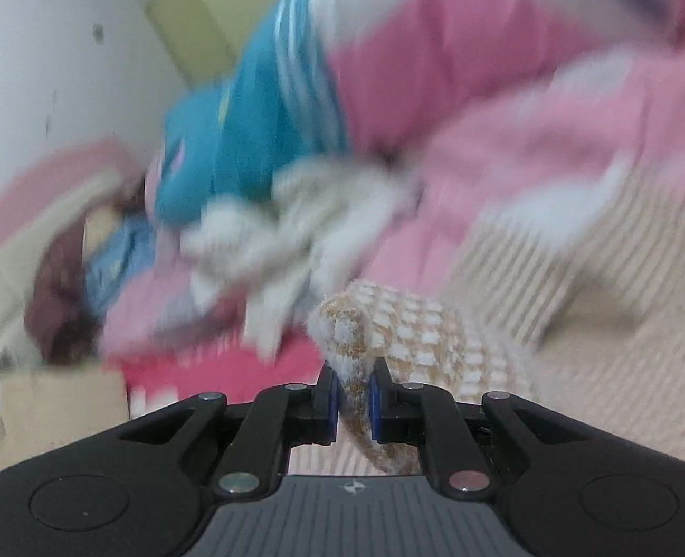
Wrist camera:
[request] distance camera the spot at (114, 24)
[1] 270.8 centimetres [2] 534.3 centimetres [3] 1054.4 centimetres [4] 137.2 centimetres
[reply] [4]
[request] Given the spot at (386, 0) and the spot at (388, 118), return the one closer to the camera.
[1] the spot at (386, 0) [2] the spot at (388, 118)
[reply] [1]
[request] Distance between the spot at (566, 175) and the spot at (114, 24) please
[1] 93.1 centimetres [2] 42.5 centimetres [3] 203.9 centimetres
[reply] [3]
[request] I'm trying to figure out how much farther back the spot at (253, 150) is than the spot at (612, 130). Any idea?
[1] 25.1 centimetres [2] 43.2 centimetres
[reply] [1]
